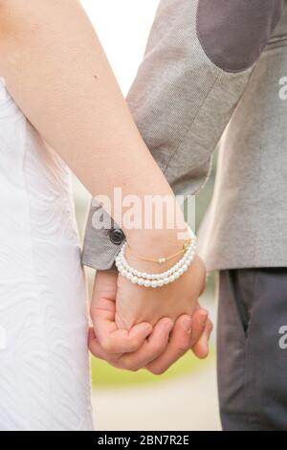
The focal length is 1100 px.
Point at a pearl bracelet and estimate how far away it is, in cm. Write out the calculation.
Position in the image: (160, 276)
Edge pixels: (121, 275), (191, 261)
Apparent size = √((191 - 121)² + (275 - 261)²) = 71 px
Physical size ≈ 6.2 cm
Depth = focal length · physical size / apparent size = 1100 · 6.2 / 71 = 96.1 cm
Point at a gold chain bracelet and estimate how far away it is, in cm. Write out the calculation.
Position in the image: (165, 258)
Edge pixels: (137, 258), (194, 239)
Apparent size = √((194 - 137)² + (258 - 239)²) = 60 px
Physical size ≈ 5.3 cm
Depth = focal length · physical size / apparent size = 1100 · 5.3 / 60 = 97.2 cm
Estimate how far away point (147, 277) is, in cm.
95.6
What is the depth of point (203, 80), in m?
0.99
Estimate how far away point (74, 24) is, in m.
0.92
